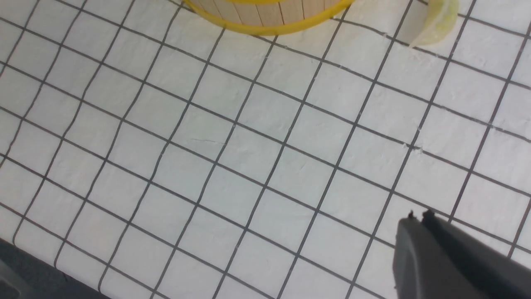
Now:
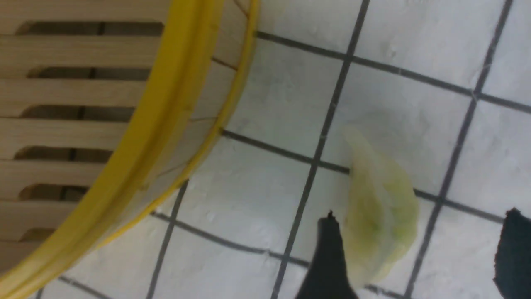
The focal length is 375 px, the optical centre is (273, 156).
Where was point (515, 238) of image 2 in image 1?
on the gripper
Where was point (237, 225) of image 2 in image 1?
[372, 22]
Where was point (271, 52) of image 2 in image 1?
out of view
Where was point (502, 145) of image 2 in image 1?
out of view
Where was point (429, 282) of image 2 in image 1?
[461, 52]
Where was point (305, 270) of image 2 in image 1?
[402, 46]
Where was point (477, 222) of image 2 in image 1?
[484, 28]
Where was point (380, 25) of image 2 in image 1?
out of view
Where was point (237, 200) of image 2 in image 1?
[373, 12]
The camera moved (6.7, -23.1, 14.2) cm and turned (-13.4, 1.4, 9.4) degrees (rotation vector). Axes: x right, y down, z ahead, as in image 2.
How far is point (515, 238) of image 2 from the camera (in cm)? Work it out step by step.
Same point in image 1: it moves with the camera, so can't triangulate
Depth by eye ≈ 9.8 cm
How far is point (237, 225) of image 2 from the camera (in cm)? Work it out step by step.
Same point in image 1: (372, 22)
Lens distortion: small
Without the rotation = (372, 22) rotated by (13.4, -1.4, -9.4) degrees = (341, -103)
Shift in y = -103 - 225 = -328 px
Pixels from centre = -103 - 156 = -259 px
Depth = (focal length × move down - pixels from centre × move ahead) / shift = (375 × (-23.1) - (-259) × 14.2) / (-328) = (-8662.5 - (-3677.8)) / (-328) = -4984.7 / (-328) = 15.2 cm
